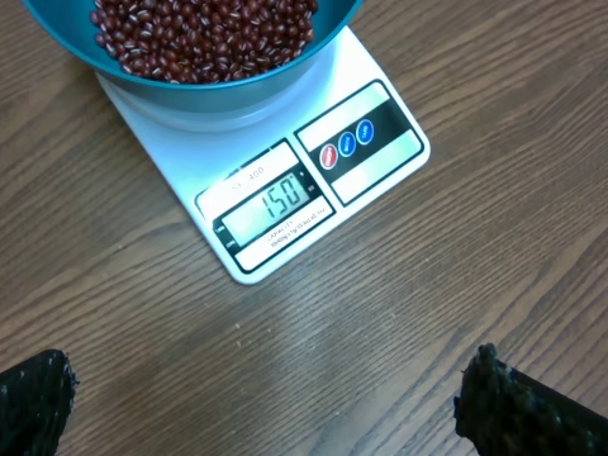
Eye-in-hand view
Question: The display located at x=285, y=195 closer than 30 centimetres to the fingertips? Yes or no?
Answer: yes

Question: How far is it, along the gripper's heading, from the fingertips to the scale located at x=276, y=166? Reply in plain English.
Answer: The forward offset of the scale located at x=276, y=166 from the gripper's fingertips along the approach axis is 16.9 centimetres.

